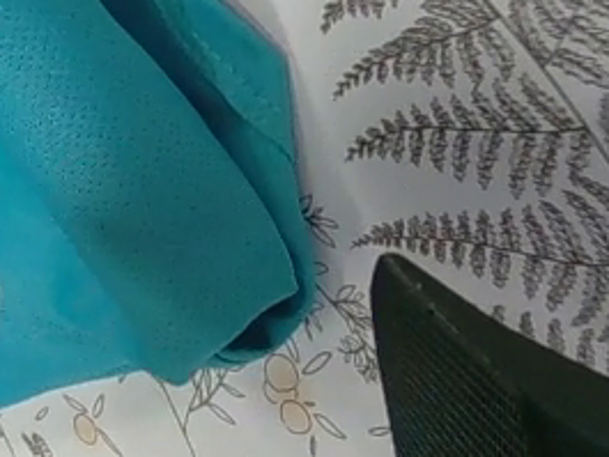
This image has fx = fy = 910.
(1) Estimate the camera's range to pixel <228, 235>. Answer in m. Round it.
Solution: 0.17 meters
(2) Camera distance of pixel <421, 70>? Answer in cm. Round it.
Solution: 17 centimeters
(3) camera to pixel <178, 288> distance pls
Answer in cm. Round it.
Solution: 16 centimeters
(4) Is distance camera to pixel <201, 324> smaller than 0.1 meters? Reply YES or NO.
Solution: NO
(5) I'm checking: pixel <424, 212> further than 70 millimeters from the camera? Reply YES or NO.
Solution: YES
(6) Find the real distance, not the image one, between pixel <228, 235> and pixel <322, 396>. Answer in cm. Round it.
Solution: 5 centimeters
